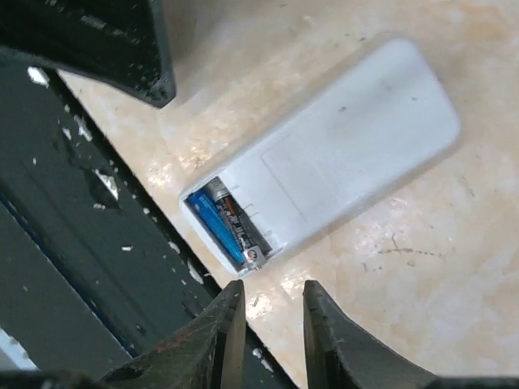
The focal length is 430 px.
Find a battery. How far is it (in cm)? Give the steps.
Position in the image: (234, 217)
Endpoints: (214, 180), (259, 266)
Apparent size = √((259 − 214)² + (266 − 180)²) = 97 px
True size ≈ 4.7 cm
Distance = focal length × true size / apparent size = 430 × 4.7 / 97 = 20.8 cm
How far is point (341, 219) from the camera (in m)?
0.22
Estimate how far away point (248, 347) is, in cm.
24.6
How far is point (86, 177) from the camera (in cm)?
22.4
